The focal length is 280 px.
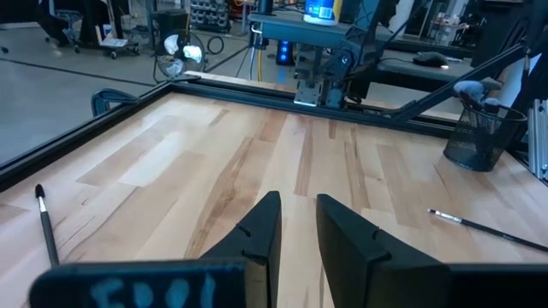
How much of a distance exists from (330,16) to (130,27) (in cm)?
428.4

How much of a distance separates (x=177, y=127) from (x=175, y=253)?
0.273m

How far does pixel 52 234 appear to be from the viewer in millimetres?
266

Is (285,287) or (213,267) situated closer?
(213,267)

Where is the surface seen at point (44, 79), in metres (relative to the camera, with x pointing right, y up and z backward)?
(-2.348, 0.785, -2.781)

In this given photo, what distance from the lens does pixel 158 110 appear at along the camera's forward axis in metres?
0.538

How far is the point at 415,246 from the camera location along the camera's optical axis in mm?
307

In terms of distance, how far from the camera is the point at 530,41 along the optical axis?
46.4cm

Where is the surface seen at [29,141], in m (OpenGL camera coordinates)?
(-1.635, 0.099, -1.815)

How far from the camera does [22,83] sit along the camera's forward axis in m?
2.641

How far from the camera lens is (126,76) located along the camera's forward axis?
3.069 meters

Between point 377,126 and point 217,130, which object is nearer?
point 217,130

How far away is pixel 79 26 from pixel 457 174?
4.598m

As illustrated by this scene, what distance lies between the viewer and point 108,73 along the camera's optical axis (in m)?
3.120

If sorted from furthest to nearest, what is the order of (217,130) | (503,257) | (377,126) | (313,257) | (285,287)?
1. (377,126)
2. (217,130)
3. (503,257)
4. (313,257)
5. (285,287)

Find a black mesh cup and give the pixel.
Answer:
(475, 128)

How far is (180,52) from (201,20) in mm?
2060

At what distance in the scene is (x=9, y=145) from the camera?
5.758 ft
